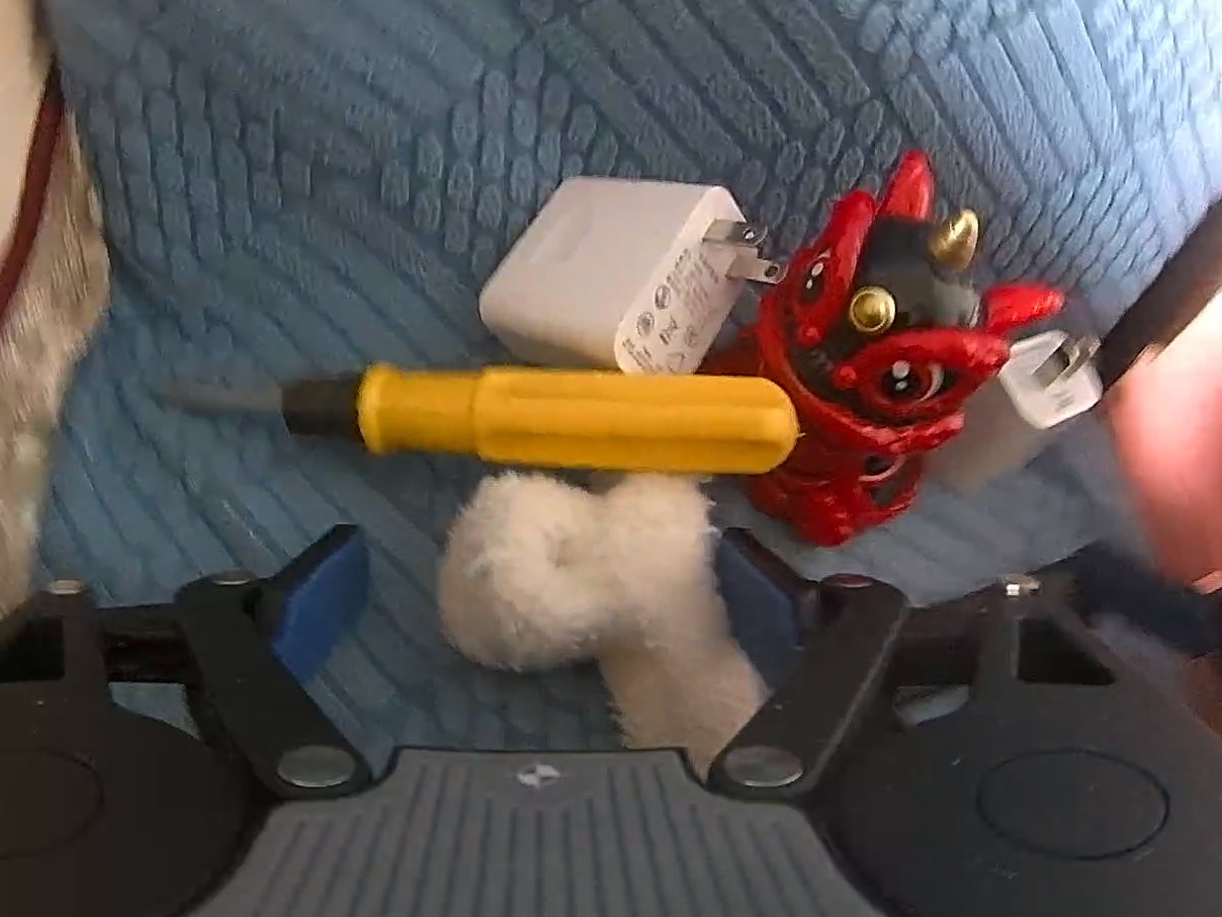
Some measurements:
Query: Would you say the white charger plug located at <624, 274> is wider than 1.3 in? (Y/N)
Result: Y
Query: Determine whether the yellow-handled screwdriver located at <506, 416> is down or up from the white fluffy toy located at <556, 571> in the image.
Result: up
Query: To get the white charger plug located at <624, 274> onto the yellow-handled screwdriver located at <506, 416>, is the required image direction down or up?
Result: down
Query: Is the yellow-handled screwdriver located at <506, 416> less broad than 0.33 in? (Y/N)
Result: N
